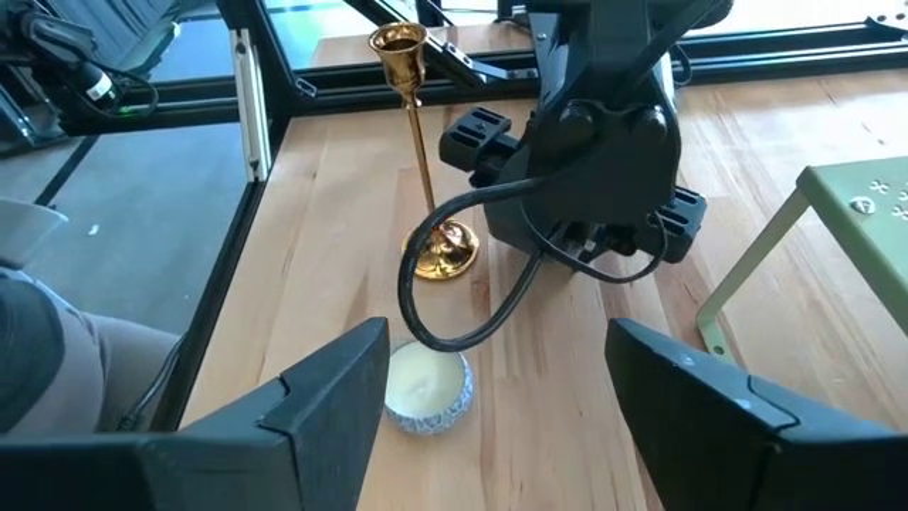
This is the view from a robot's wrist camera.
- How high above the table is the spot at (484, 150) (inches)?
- 4.1 in
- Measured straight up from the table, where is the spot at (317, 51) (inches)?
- 0.8 in
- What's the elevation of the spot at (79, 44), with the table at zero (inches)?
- 3.9 in
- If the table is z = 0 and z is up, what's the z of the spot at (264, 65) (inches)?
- 2.6 in
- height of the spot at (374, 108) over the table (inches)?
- 0.0 in
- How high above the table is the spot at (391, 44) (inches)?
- 7.3 in
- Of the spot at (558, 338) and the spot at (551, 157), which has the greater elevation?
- The spot at (551, 157)
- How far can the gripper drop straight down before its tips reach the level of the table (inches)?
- 8.5 in
